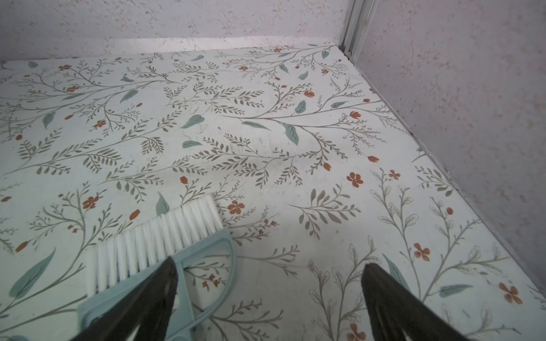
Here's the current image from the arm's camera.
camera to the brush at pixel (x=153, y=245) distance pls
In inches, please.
About 6.2 in from the camera.
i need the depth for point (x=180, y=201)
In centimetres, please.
It's roughly 18.6 cm from the lens.
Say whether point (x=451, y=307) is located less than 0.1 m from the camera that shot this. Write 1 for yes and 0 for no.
0
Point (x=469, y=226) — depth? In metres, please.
Maybe 0.177 m.
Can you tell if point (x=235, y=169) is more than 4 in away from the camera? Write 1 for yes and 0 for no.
1
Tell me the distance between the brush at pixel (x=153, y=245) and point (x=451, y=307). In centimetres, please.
It's about 23.4 cm.
